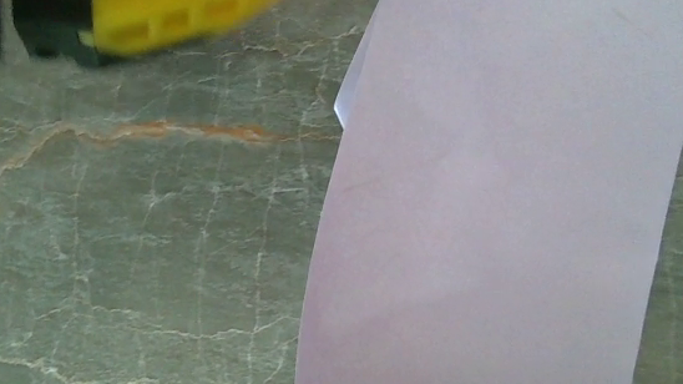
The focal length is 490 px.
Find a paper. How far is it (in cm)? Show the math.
Position in the image: (485, 256)
Endpoints: (327, 197), (653, 268)
Apparent size = √((653 - 327)² + (268 - 197)²) = 334 px
Real size ≈ 9.0 cm
Depth = focal length · real size / apparent size = 490 · 9.0 / 334 = 13.2 cm
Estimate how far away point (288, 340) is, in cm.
14.2
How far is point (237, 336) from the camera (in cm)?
14.4
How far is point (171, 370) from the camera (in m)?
0.14
